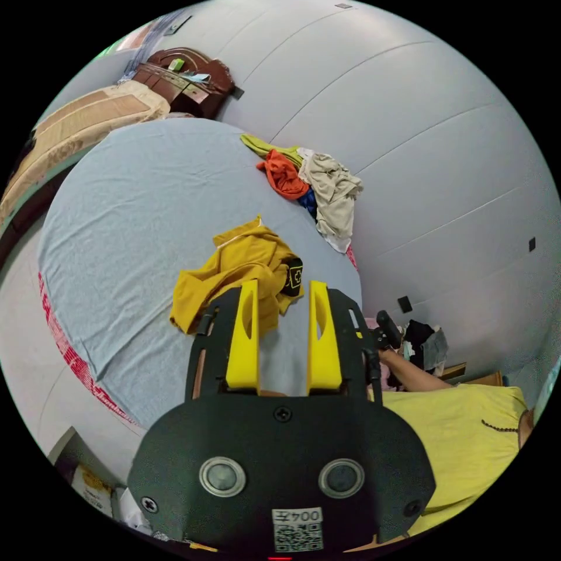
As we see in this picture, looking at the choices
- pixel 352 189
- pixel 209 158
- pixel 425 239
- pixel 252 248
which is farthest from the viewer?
pixel 425 239

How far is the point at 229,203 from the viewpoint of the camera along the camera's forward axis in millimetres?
449

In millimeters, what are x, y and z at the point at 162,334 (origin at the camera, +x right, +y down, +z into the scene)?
(-220, 89, 244)

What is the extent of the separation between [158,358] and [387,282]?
1432 mm

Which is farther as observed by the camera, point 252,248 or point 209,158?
point 209,158

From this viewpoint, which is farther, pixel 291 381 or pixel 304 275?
pixel 304 275

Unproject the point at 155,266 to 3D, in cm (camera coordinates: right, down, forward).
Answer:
(-25.7, -3.7, 26.9)

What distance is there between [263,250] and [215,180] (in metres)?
0.317

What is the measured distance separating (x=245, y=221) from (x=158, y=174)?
29.7 cm

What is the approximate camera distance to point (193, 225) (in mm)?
351

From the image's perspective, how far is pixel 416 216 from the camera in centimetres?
79.5

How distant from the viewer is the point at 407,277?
3.499ft

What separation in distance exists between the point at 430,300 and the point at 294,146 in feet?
4.928

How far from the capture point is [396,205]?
82.8 centimetres

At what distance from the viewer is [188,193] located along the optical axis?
36.4cm

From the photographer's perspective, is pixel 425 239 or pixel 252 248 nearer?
pixel 252 248

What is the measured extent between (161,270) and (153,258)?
32mm

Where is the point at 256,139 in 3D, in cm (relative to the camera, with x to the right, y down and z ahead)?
(-14.4, -74.5, 64.6)

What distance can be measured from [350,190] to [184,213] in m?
0.674

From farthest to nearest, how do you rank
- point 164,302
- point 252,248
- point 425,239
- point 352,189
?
point 425,239, point 352,189, point 252,248, point 164,302

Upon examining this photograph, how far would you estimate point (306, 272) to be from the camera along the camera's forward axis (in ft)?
1.905

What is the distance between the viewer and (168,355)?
238 mm

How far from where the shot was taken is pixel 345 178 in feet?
2.040
